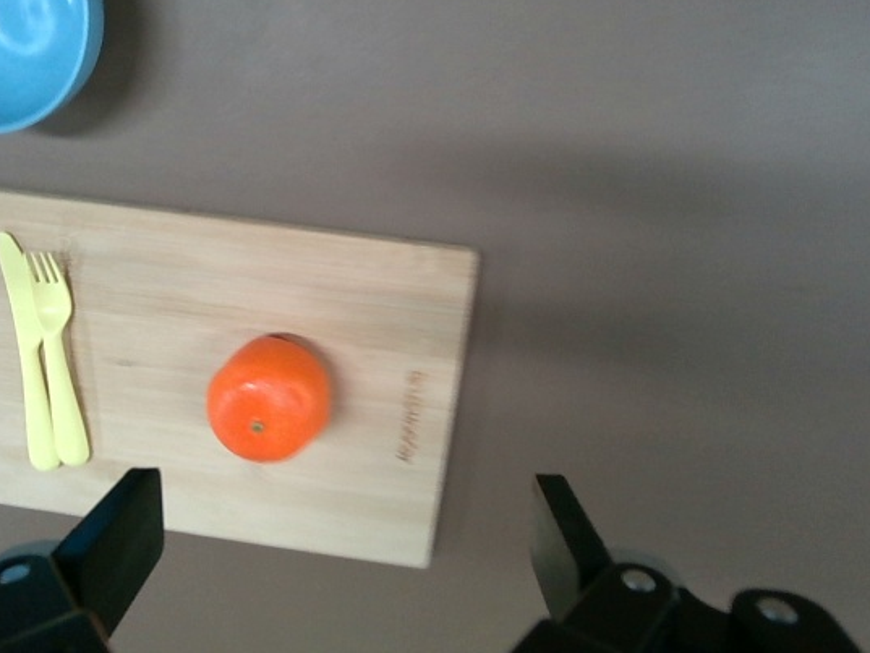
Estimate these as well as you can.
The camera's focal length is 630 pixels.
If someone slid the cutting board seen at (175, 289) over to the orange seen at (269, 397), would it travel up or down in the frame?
down
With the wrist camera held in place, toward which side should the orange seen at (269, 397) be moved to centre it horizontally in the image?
right
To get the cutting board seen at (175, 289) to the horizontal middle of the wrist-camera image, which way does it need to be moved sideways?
right
